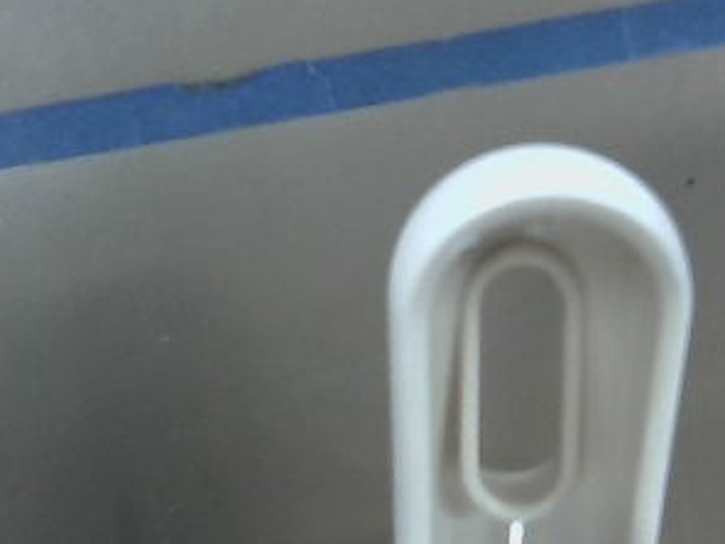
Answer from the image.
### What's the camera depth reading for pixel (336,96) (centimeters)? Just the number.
20.8

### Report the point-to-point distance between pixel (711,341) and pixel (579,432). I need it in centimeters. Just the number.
3.0

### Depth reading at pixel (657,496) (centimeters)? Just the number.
22.0

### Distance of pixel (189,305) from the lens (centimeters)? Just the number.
21.7

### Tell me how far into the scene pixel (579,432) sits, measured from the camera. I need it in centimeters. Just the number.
21.8

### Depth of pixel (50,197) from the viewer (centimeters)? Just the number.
21.4

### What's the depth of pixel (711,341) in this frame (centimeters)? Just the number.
21.4

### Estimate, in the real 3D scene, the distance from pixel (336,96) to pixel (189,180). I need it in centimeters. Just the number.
3.1

